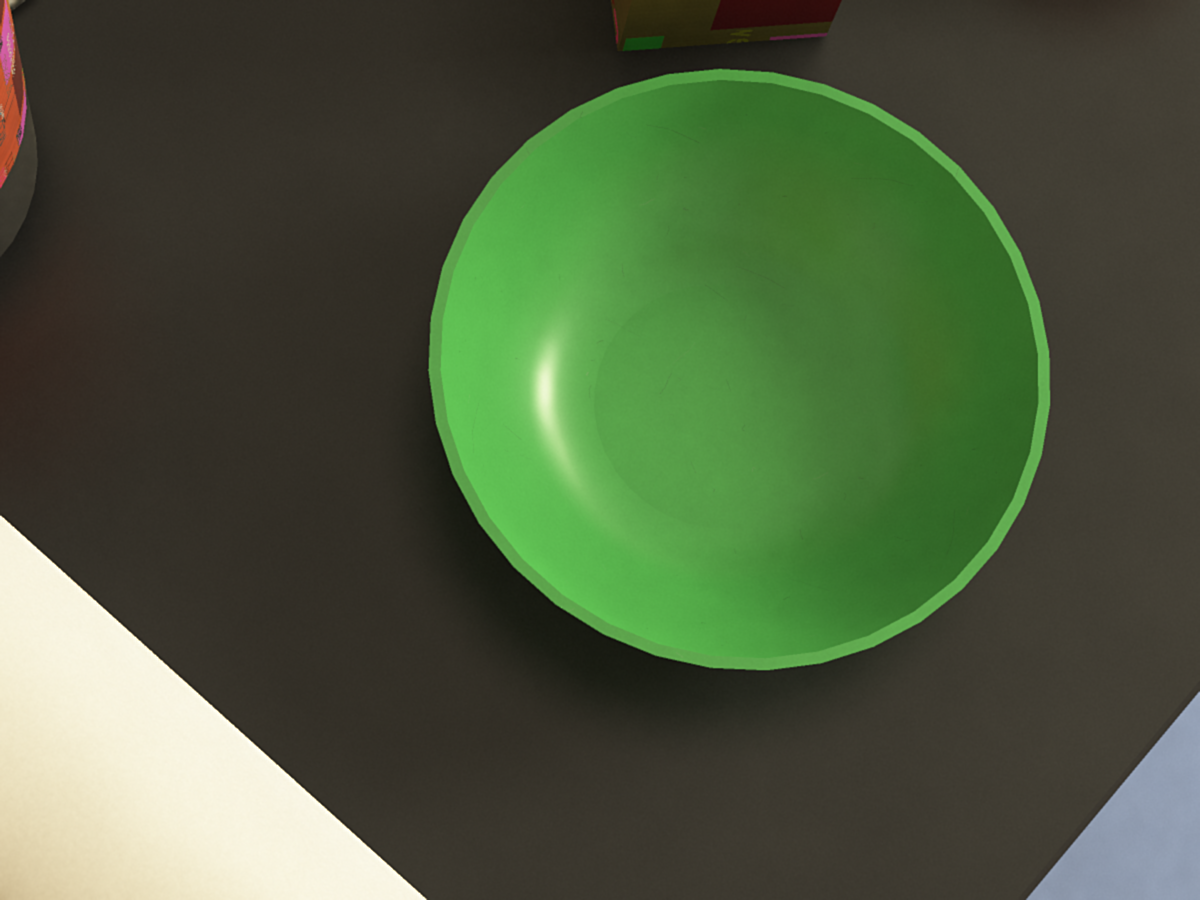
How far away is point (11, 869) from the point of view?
0.408 metres

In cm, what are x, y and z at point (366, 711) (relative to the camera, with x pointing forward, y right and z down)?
(78.2, -6.0, 6.7)

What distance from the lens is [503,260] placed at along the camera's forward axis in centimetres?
79.0

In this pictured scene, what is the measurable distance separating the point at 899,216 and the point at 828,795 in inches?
6.06

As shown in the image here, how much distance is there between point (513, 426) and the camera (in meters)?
0.790

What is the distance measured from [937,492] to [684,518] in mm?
67

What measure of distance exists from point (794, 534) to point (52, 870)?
41.4cm

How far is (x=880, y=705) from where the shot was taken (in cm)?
79.7

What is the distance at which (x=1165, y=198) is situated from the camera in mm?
844

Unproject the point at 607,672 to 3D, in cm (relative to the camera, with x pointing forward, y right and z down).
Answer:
(79.2, 0.2, 5.8)

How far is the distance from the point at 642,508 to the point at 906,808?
104 mm

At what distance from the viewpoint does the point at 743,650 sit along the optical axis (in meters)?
0.759

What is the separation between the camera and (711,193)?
81.5 centimetres

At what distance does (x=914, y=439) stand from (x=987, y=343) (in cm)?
3.2

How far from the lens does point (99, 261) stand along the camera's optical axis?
0.807 m

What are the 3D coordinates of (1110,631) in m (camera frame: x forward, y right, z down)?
(0.809, 0.136, 0.048)

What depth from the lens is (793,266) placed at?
82.1 cm

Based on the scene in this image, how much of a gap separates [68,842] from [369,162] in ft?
1.419
